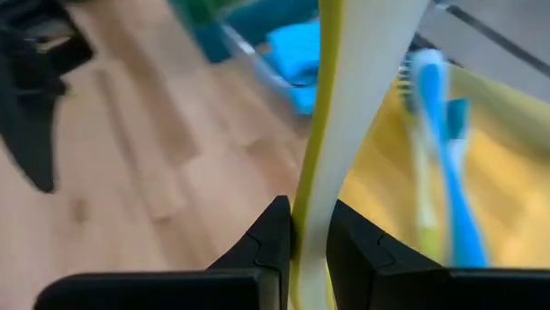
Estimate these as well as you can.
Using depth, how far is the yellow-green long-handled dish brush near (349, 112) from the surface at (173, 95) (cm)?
Just about 38.3 cm.
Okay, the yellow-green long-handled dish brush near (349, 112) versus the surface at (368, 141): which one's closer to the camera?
The yellow-green long-handled dish brush near (349, 112), I think.
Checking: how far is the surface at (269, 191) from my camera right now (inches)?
Around 12.9 in.
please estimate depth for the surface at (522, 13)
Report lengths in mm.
It's about 437 mm away.
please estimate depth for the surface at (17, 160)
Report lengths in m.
0.134 m.
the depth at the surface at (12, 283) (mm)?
Roughly 300 mm.
